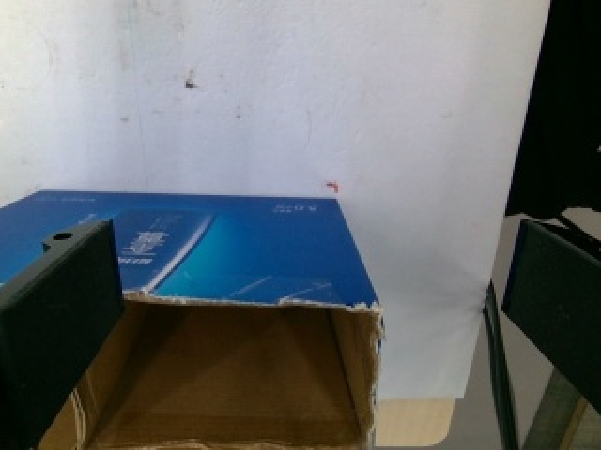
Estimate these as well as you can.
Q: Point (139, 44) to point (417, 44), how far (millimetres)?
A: 203 millimetres.
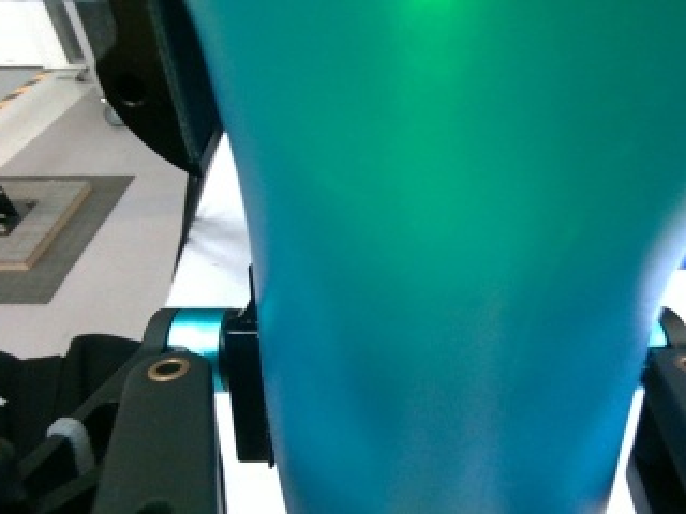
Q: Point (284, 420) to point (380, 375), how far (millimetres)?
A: 24 millimetres.
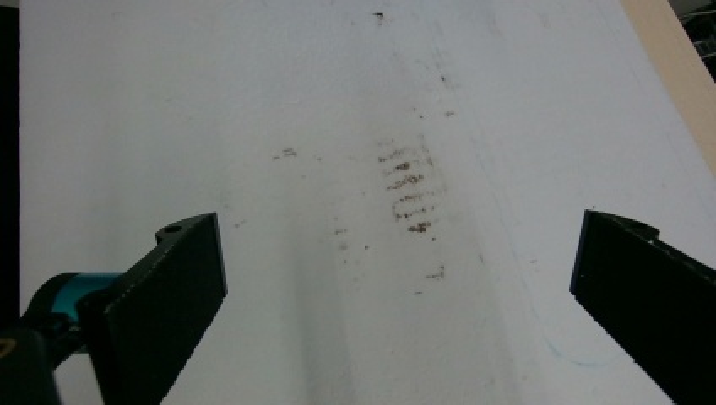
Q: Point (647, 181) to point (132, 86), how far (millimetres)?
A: 399 millimetres.
